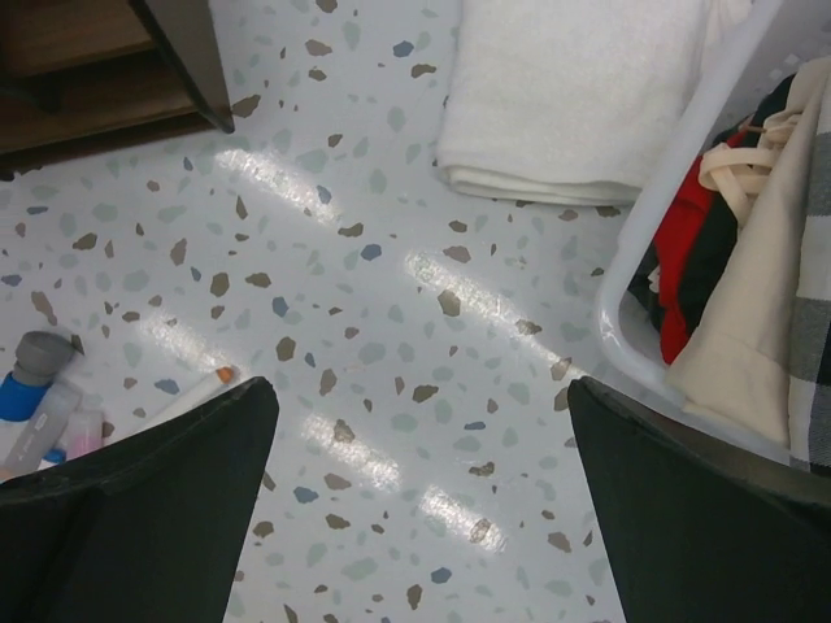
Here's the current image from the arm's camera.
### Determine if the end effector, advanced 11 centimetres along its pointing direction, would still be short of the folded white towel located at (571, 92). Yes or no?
yes

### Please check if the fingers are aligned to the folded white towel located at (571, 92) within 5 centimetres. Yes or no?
no

